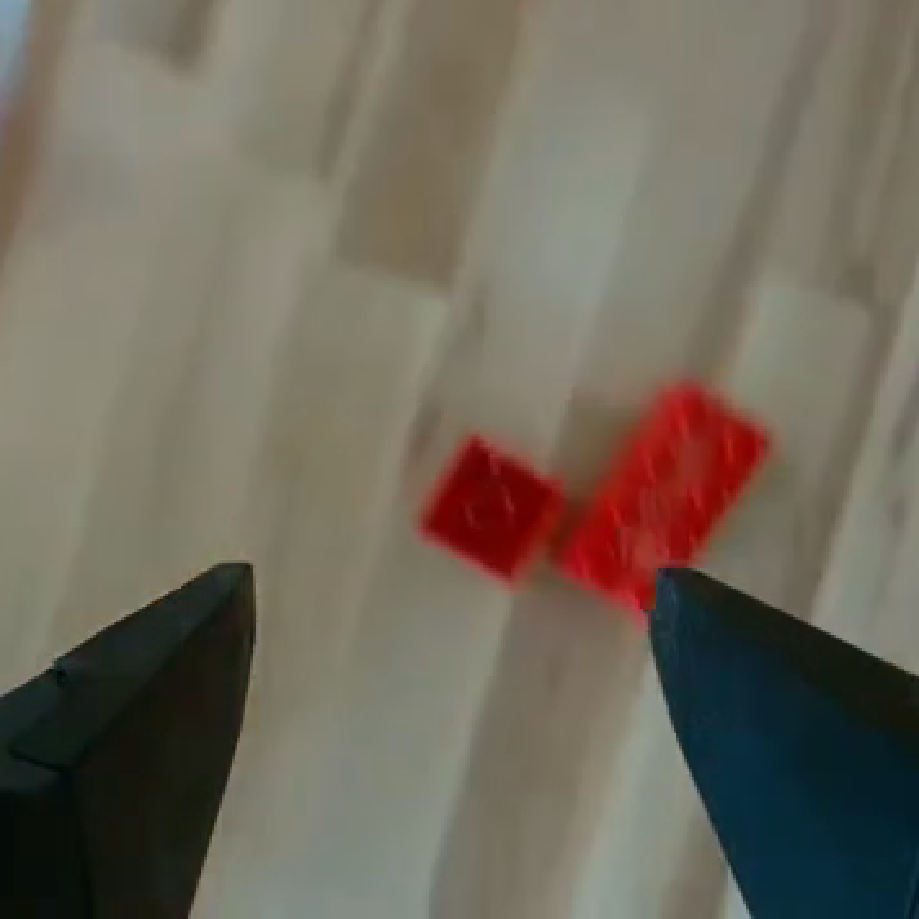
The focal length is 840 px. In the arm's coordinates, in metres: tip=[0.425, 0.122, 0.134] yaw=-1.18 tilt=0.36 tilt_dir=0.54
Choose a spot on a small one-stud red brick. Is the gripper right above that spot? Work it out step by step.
Small one-stud red brick: pixel (494, 507)
Where the gripper would land: (458, 535)
Error right in the image ≈ 0.010 m
Error up in the image ≈ 0.008 m
Image right, in the arm's axes = (cos(yaw), sin(yaw)) = (cos(-1.18), sin(-1.18)) = (0.381, -0.925)
Image up, in the arm's axes = (-sin(yaw), cos(yaw)) = (0.925, 0.381)
Move = error right × image right + error up × image up = 0.010 × (0.381, -0.925) + 0.008 × (0.925, 0.381) = (0.011, -0.006) m
Goal = tip + move = (0.425, 0.122) + (0.011, -0.006) = (0.436, 0.116) m
Distance to move = √(0.011² + (-0.006)²) = 0.013 m
Lined up (within 0.02 m)? 0.013 < 0.02, so yes
